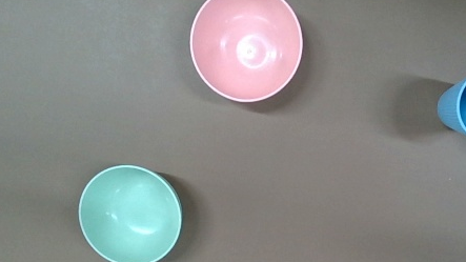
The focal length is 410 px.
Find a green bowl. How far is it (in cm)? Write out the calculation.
Location: (128, 206)
Edges: (79, 216), (181, 216)
Apparent size = 181 − 79 = 102 px
Actual size ≈ 13.3 cm
Depth = focal length × actual size ÷ apparent size = 410 × 13.3 ÷ 102 = 53.5 cm
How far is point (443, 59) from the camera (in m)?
0.533
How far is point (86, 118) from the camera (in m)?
0.561
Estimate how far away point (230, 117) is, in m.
0.554
